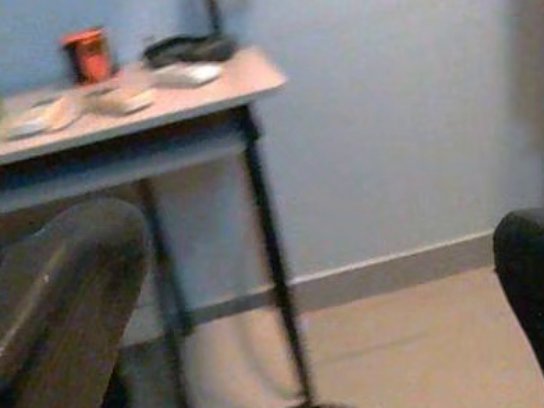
Input: camera to the point at (57, 242) distance pls
(Unit: centimetres)
Output: Its depth is about 7.9 centimeters.
Input: camera to the point at (142, 48) distance pls
(Unit: centimetres)
Output: Its depth is about 106.1 centimeters.
Input: camera to the point at (169, 35) distance pls
(Unit: centimetres)
Output: Its depth is about 105.8 centimeters.
Input: camera to the point at (149, 84) distance pls
(Unit: centimetres)
Output: Its depth is about 88.1 centimeters.
Input: camera to the point at (203, 96) distance pls
(Unit: centimetres)
Output: Its depth is about 75.2 centimeters.
Input: camera to the point at (91, 99) distance pls
(Unit: centimetres)
Output: Its depth is about 79.4 centimeters.
